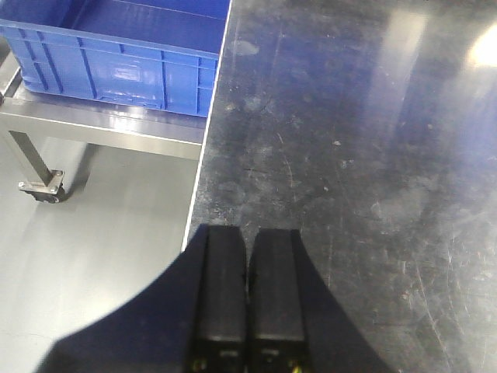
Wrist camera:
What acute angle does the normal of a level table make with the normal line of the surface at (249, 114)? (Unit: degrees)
0

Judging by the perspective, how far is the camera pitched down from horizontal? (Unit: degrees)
58

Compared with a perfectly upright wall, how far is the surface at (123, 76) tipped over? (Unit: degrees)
6

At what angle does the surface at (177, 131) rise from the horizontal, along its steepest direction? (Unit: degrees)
4

